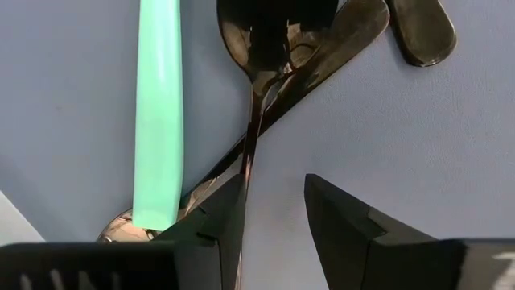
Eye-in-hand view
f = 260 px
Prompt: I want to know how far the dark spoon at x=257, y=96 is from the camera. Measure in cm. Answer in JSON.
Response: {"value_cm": 10.5}

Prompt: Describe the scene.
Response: Shiny dark metal utensils, some overlapping, lie on a plain grey-blue surface. A smooth mint-coloured strip with rounded corners lies to their left. Black gripper parts reach in along the bottom edge.

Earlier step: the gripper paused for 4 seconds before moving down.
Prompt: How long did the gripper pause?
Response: The gripper paused for 4 seconds.

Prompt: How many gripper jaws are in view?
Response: There are two gripper jaws in view.

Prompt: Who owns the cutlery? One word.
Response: Unknown

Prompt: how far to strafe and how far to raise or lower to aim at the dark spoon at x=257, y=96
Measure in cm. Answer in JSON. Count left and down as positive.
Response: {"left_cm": 1.1, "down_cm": -3.7}

